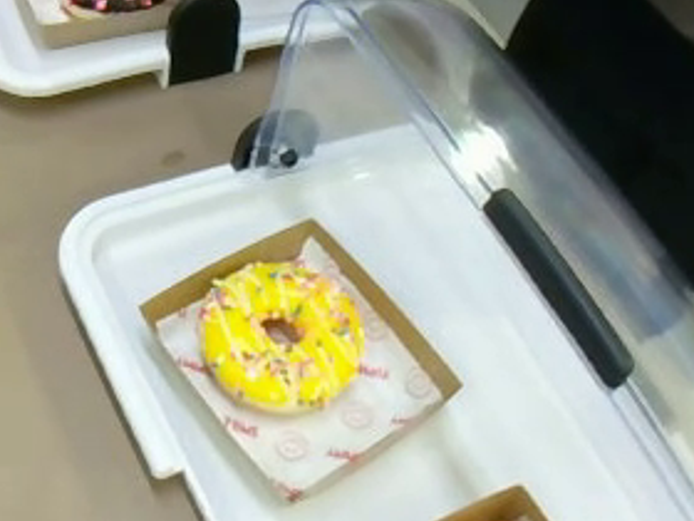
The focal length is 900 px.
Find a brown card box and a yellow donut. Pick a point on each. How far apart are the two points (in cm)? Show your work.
Brown card box: at (504, 507), depth ≈ 48.1 cm
Yellow donut: at (278, 323), depth ≈ 51.0 cm
Offset in the image plane ≈ 16.1 cm
Depth offset = 51.0 − 48.1 = 2.9 cm
Total distance = √(offset in the image plane² + depth offset²) = √(16.1² + 2.9²) = 16.4 cm
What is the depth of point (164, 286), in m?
0.528
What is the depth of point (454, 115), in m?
0.412
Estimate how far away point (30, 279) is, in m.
0.527
